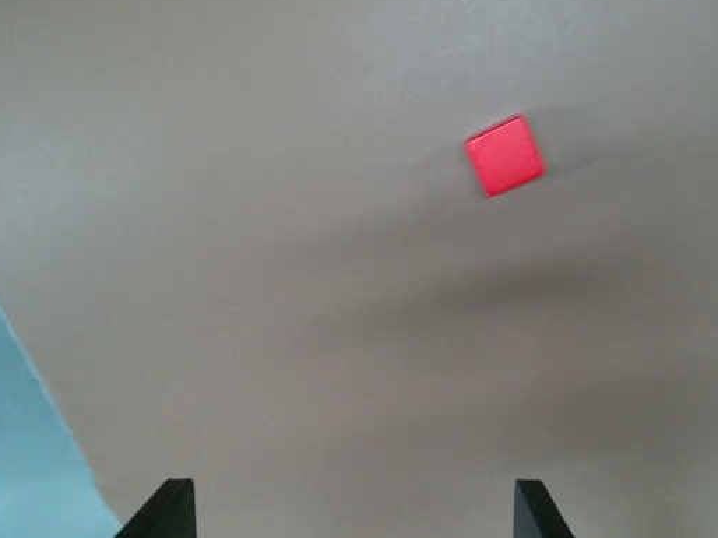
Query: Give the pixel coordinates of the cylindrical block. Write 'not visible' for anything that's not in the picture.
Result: not visible
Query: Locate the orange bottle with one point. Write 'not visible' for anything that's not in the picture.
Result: not visible
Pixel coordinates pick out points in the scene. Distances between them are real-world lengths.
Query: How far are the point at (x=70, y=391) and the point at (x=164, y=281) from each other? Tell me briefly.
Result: Approximately 20.7 cm.
